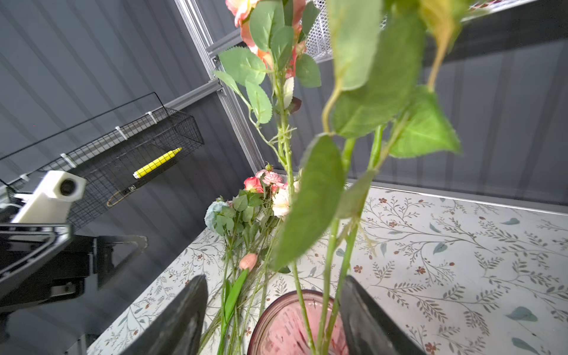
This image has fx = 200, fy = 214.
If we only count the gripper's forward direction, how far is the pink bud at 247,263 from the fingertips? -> about 27.0 centimetres
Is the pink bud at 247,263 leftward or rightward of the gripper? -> left
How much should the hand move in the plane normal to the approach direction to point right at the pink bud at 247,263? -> 5.8 centimetres to the left and 30.3 centimetres down
